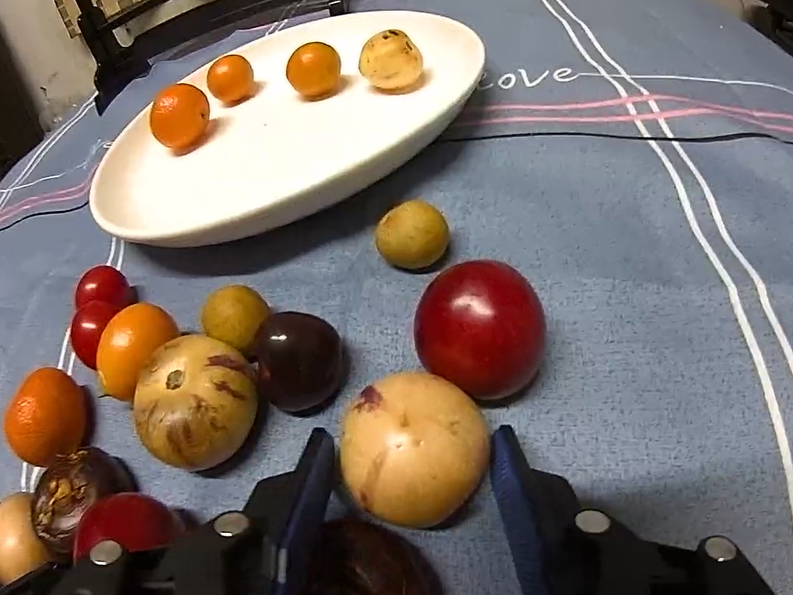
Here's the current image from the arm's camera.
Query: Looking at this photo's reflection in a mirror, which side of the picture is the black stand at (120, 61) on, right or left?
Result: Right.
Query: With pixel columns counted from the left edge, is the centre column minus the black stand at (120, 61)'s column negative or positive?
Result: Positive.
